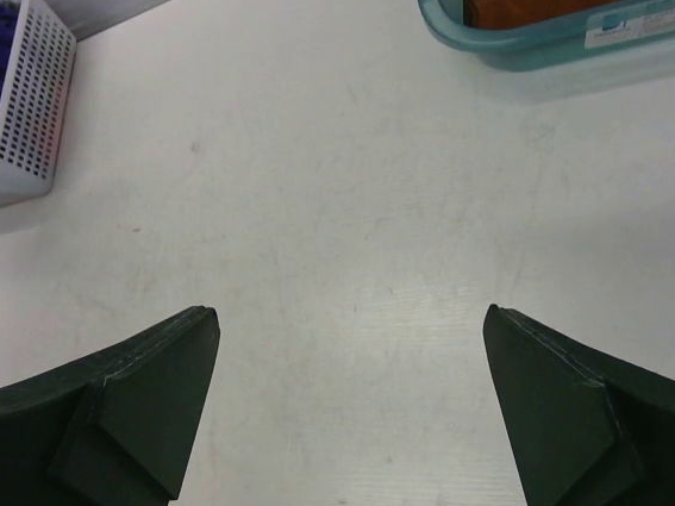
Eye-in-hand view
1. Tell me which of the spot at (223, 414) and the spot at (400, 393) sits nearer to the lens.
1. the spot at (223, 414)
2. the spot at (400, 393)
2
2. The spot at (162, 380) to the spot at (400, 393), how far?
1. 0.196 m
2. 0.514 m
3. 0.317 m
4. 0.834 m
3
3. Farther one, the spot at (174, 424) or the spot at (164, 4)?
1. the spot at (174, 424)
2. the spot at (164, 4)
2
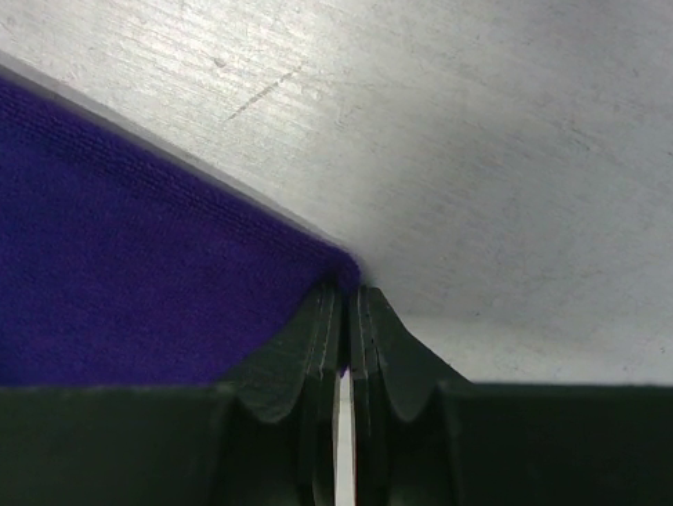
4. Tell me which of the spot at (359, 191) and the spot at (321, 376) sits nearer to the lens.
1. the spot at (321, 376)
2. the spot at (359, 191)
1
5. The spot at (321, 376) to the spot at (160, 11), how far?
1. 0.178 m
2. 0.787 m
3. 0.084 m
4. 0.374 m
3
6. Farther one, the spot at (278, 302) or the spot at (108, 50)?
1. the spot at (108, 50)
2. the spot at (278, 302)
2
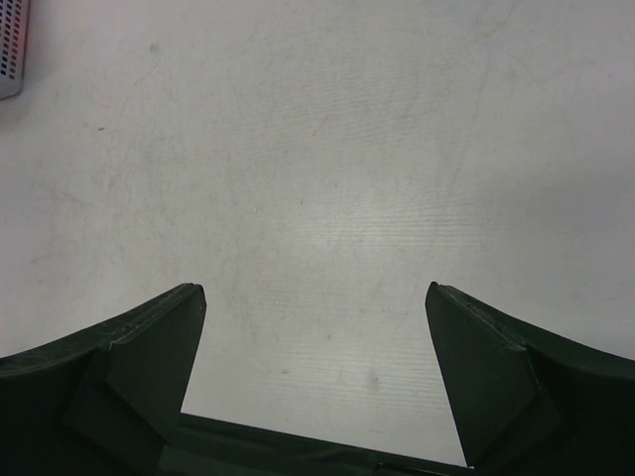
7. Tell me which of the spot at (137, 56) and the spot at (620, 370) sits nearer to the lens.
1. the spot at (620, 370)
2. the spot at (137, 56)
1
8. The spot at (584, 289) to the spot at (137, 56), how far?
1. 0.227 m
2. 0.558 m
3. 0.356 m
2
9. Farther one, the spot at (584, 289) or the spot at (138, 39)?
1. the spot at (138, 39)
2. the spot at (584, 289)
1
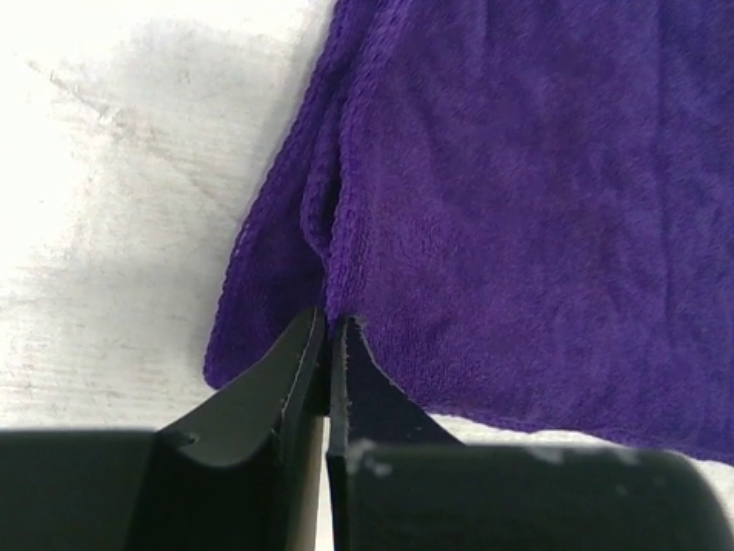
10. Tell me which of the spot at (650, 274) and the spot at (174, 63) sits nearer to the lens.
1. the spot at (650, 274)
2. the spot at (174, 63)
2
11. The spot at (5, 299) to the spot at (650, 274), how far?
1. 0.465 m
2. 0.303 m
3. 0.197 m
3
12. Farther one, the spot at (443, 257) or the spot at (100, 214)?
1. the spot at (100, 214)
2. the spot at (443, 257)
2
